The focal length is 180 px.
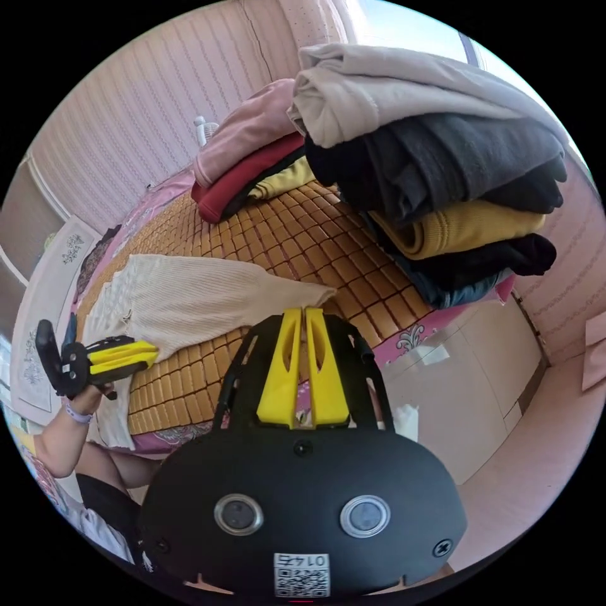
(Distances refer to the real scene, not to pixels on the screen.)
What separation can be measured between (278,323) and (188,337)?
208 millimetres

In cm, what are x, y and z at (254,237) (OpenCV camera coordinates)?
(-8.7, -12.3, 28.4)

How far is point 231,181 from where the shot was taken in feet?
0.914

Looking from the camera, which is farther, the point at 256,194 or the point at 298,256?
the point at 256,194

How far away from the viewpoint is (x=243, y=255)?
269 millimetres

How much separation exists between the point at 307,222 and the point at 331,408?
274mm

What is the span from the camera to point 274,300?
216mm

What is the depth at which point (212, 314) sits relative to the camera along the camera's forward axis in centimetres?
23.9

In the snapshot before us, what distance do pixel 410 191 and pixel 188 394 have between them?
307mm

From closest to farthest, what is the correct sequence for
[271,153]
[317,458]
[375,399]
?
1. [317,458]
2. [375,399]
3. [271,153]

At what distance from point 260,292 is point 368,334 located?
0.144 metres

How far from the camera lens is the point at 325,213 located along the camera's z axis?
271 millimetres

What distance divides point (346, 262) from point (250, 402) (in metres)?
0.199

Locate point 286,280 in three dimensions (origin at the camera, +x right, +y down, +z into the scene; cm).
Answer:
(-2.3, -3.5, 21.9)

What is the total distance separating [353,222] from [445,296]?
17.1 cm

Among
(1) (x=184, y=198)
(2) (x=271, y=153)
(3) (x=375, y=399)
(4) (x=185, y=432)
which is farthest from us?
(1) (x=184, y=198)

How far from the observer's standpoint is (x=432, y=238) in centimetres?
10.1

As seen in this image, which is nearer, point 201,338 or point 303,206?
point 201,338

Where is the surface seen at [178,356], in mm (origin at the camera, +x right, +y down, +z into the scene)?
(-192, 73, 226)

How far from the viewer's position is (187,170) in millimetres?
805

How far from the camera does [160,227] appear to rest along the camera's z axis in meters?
0.464

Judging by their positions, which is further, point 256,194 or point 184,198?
point 184,198

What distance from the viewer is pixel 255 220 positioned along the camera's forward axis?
30.4 centimetres
